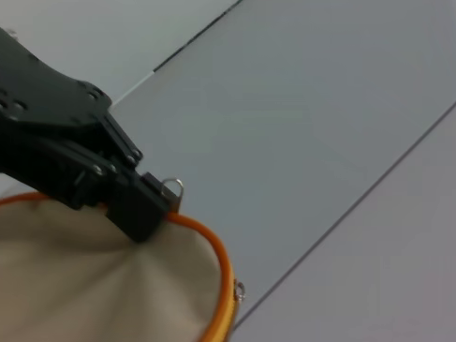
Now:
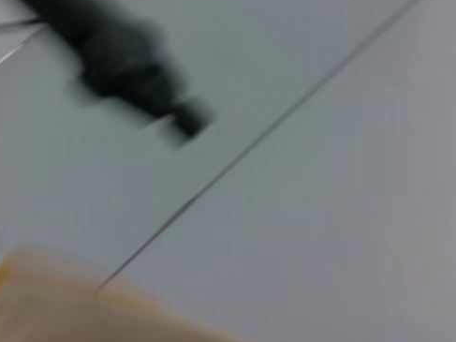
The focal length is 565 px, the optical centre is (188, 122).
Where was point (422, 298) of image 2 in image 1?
out of view
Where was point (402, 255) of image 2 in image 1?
out of view
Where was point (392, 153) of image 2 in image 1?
out of view
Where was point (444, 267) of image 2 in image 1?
out of view
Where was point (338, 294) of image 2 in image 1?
out of view
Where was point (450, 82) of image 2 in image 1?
out of view
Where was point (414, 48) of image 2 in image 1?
out of view
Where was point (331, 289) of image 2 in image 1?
out of view
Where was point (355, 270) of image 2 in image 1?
out of view
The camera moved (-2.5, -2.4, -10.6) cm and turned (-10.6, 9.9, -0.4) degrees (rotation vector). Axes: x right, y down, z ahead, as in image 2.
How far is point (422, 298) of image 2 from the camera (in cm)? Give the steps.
Same point in image 1: out of view, so can't triangulate
Depth ≈ 52.9 cm
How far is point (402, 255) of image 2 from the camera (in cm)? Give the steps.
Same point in image 1: out of view, so can't triangulate
Depth ≈ 55.6 cm
